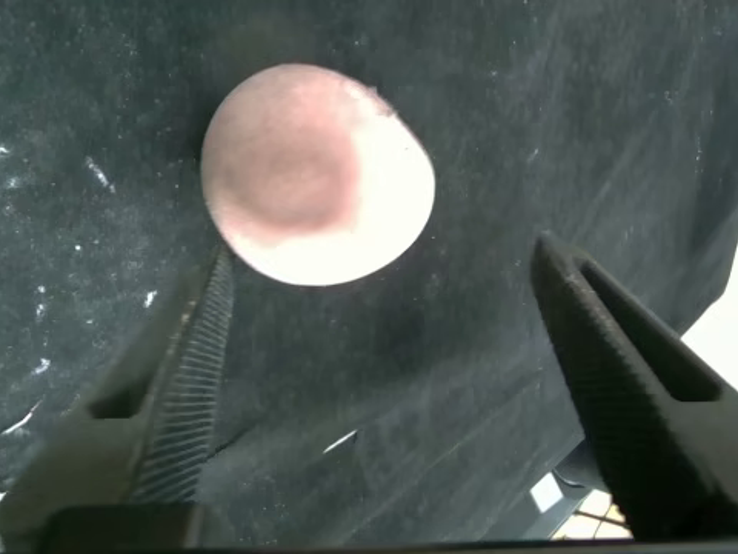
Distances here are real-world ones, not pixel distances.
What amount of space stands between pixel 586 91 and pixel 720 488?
24.6 centimetres

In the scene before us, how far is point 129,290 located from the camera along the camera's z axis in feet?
0.48

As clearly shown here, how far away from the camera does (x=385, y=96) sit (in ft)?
0.61

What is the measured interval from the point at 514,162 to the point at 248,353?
15.7 centimetres

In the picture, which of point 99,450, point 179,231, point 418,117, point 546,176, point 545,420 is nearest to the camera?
point 99,450

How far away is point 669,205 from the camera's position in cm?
37.8

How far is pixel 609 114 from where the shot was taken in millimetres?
288

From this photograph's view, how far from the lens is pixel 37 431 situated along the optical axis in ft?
0.47

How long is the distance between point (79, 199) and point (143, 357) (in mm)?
71

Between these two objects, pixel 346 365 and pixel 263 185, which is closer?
pixel 263 185

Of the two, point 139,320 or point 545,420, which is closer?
point 139,320

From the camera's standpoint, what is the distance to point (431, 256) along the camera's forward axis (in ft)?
0.76

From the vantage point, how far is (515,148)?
0.803ft

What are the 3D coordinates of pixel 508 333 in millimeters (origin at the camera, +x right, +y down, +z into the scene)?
(81, 33, 296)

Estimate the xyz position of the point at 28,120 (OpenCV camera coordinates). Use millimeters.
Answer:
(-84, -39, 117)

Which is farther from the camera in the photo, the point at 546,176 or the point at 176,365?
the point at 546,176

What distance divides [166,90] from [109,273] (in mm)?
55

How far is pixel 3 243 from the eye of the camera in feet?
0.40

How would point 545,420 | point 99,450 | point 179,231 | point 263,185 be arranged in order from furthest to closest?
point 545,420, point 179,231, point 263,185, point 99,450

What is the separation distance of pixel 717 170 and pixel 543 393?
0.24 meters

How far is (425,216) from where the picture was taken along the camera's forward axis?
14.5 centimetres

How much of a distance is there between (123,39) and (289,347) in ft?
0.39

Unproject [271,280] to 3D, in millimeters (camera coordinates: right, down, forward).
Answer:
(-36, 1, 180)
